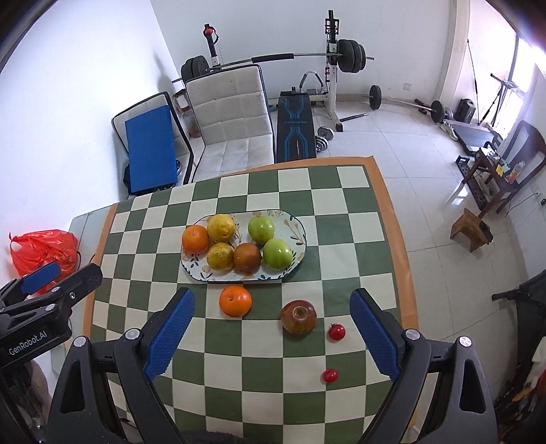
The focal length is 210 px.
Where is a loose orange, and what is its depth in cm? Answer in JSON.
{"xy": [235, 301], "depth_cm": 36.2}
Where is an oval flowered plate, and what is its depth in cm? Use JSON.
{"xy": [297, 232], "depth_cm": 43.7}
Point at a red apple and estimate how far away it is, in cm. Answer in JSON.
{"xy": [298, 316], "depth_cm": 32.7}
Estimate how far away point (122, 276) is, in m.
0.465
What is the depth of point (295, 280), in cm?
41.2
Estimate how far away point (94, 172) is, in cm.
77.5
